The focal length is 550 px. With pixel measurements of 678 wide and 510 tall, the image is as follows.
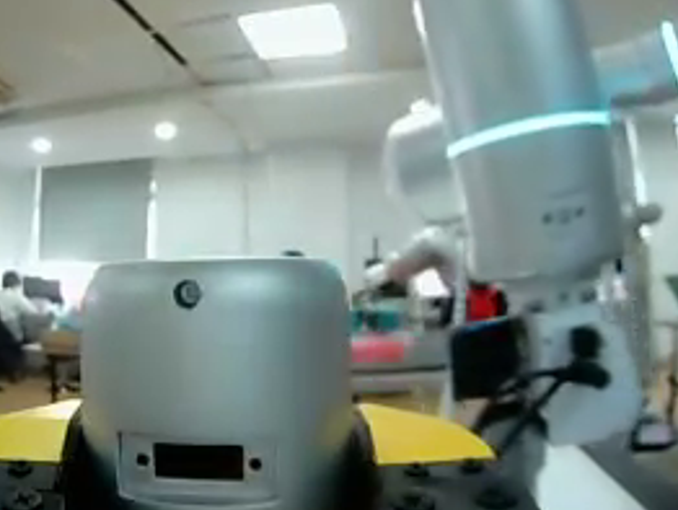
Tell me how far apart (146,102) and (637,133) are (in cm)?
474.9

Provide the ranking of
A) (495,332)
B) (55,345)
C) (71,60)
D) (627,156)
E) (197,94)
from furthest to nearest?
1. (627,156)
2. (197,94)
3. (71,60)
4. (55,345)
5. (495,332)

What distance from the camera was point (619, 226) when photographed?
10.66 inches

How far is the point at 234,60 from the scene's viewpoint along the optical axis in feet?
12.148

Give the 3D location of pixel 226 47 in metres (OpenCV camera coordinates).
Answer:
(-0.741, -1.404, 3.479)

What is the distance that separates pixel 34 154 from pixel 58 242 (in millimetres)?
953

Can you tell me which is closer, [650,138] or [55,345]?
[55,345]

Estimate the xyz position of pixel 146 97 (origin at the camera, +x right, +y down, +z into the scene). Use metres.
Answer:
(-1.520, -1.250, 4.041)

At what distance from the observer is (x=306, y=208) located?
16.806 ft

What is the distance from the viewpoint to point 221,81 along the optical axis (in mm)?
4044

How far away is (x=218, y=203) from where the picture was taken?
202.18 inches

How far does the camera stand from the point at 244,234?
5113mm

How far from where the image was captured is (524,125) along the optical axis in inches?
10.28

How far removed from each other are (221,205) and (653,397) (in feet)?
13.258

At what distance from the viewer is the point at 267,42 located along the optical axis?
3445 mm

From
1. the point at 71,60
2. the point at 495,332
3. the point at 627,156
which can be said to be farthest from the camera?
the point at 627,156

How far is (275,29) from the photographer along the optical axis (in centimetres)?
327.7

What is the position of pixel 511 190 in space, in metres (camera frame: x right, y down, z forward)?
(0.088, -0.030, 0.268)

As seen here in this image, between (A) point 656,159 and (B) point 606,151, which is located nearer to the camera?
(B) point 606,151

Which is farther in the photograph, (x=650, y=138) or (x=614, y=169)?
(x=650, y=138)

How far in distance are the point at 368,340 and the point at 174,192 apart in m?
3.840

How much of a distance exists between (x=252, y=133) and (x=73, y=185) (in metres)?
1.984

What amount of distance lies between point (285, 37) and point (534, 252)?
345.0 centimetres
